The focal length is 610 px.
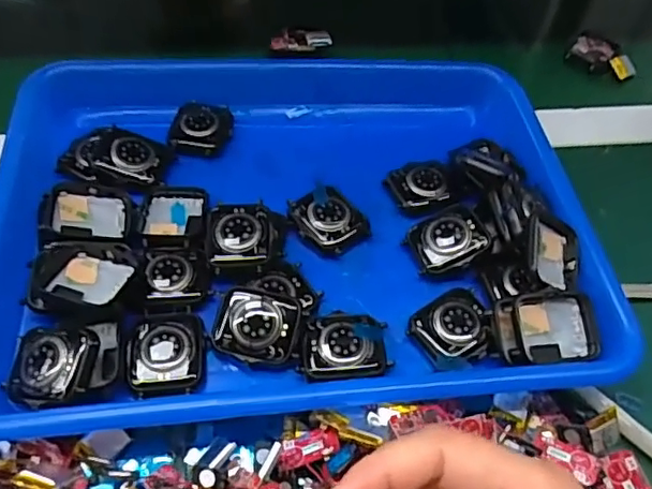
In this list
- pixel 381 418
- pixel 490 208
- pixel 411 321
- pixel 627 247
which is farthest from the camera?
pixel 627 247

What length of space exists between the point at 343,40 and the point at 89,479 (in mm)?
2297

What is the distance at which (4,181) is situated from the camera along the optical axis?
0.332 meters

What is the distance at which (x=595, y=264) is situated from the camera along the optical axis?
332 millimetres

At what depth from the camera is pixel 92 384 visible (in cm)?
28.2

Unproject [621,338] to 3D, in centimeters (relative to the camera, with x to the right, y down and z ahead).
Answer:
(14.9, 4.7, 30.6)

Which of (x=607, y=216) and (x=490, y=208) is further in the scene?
(x=607, y=216)

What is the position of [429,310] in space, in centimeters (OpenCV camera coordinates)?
(5.5, 3.5, 32.2)

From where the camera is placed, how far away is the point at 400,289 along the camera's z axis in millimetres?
334

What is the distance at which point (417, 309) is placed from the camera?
1.063 ft

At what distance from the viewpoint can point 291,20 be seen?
2.289m

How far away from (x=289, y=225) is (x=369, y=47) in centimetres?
219.7

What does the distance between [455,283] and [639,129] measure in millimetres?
229

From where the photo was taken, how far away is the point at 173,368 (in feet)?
0.958

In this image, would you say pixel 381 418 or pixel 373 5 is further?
pixel 373 5

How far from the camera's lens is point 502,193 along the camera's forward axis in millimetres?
352

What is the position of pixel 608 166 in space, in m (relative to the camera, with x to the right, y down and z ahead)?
(0.201, -0.055, 0.432)

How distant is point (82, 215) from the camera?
0.335 meters

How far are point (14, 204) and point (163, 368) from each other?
12.7cm

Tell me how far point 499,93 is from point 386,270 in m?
0.168

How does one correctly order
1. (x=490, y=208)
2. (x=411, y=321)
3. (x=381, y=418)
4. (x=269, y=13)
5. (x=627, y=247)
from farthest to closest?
1. (x=269, y=13)
2. (x=627, y=247)
3. (x=490, y=208)
4. (x=411, y=321)
5. (x=381, y=418)

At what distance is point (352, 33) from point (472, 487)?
2.369m

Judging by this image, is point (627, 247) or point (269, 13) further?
point (269, 13)
